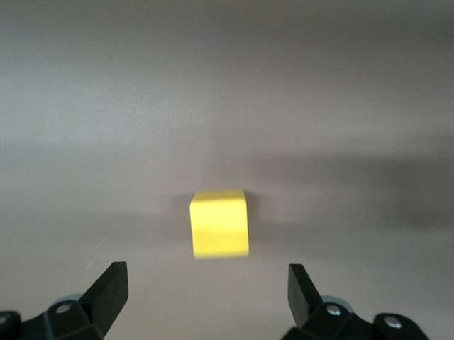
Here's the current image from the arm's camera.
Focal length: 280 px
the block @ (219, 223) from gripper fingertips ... 0.073 m
